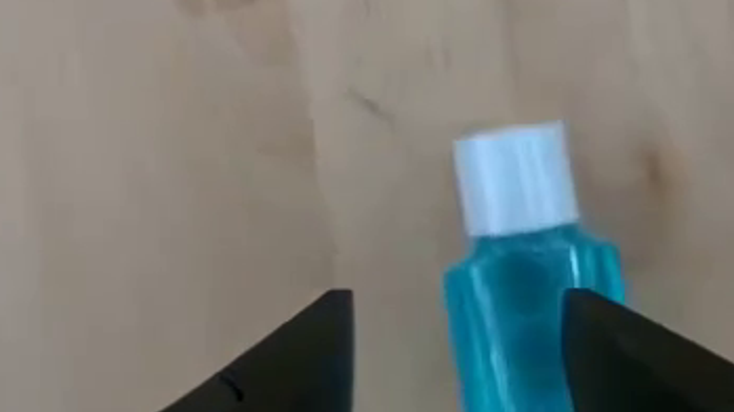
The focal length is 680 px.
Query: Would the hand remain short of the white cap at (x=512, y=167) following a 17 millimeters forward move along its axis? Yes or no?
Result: yes
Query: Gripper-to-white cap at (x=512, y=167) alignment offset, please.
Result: 12 millimeters to the right; 15 millimeters up
